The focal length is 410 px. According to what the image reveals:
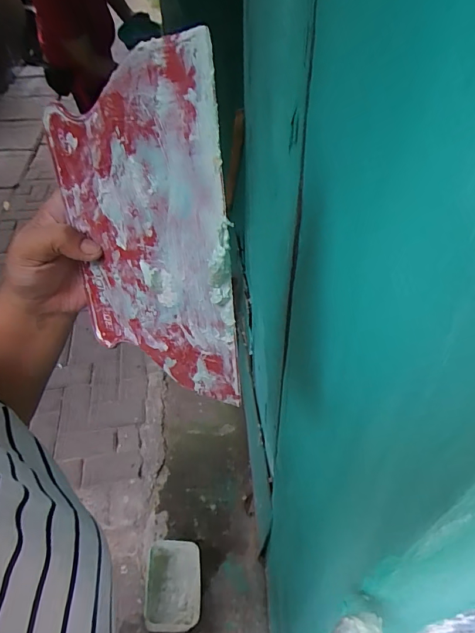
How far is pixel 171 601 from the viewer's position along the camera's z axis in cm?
113.4

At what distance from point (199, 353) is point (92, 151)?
0.15m

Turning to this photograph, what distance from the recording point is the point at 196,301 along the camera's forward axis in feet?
0.87

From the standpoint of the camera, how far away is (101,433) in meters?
1.57

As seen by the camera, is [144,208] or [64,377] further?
[64,377]

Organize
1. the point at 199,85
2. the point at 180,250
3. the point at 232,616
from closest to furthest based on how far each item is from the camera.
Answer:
the point at 199,85, the point at 180,250, the point at 232,616

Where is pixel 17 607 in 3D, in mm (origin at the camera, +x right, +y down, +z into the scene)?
(-133, 176, 246)

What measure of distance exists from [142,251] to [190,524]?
1282 millimetres

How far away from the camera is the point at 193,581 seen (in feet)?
3.79

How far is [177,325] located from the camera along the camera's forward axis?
286 millimetres

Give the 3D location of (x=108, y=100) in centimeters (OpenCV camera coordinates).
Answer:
(-7.9, -13.2, 24.9)

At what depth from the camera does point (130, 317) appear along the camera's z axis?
31.3 cm

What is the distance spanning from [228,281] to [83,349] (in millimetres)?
1833

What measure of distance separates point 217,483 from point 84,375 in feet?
2.55

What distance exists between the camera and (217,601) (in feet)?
3.77

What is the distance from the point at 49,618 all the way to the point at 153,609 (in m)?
1.08

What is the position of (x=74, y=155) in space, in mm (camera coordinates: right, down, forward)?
(-115, -114, 286)

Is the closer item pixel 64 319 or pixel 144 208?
pixel 144 208

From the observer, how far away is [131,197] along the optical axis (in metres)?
0.27

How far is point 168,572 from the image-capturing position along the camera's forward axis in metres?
1.19

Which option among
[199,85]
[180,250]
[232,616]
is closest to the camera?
[199,85]

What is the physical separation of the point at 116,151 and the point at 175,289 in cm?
9.6

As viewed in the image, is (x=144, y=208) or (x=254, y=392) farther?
(x=254, y=392)
